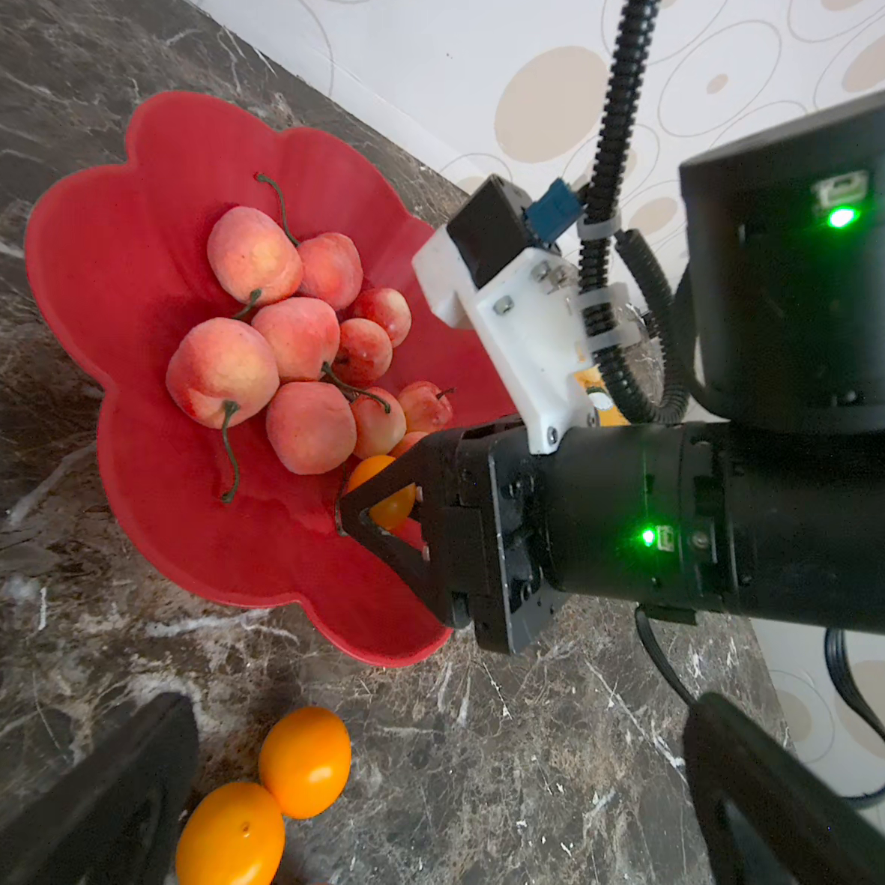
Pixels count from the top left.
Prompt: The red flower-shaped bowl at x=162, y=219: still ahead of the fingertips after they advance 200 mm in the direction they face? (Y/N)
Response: N

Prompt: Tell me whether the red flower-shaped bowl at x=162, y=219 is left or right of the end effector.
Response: Left

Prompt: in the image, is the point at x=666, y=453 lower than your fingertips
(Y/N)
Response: N

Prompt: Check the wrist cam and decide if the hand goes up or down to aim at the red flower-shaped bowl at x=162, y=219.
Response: Up

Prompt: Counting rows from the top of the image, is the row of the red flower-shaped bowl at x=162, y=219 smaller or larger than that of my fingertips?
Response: Smaller

